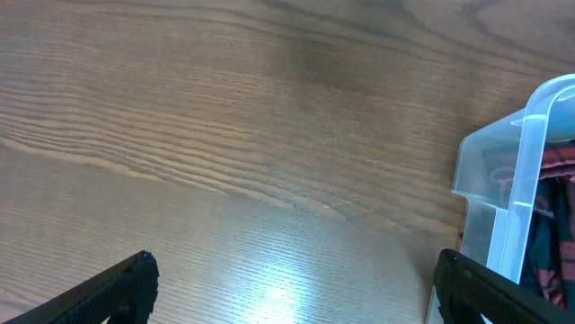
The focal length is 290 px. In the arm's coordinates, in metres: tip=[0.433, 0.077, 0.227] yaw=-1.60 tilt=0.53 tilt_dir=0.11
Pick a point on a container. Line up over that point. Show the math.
Container: pixel (508, 143)
Spot straight below the gripper: (304, 206)
Offset right in the picture ≈ 0.155 m
Offset up in the picture ≈ 0.058 m
Picture right, in the arm's axes = (cos(yaw), sin(yaw)) = (cos(-1.60), sin(-1.60)) = (-0.029, -1.000)
Picture up, in the arm's axes = (-sin(yaw), cos(yaw)) = (1.000, -0.029)
Move = offset right * picture right + offset up * picture up = 0.155 * (-0.029, -1.000) + 0.058 * (1.000, -0.029) = (0.054, -0.157) m
New position = tip + move = (0.433, 0.077) + (0.054, -0.157) = (0.487, -0.080) m
Length of the move = sqrt(0.054^2 + (-0.157)^2) = 0.166 m
Lined up to begin with (within 0.02 m)? 0.166 >= 0.02, so no
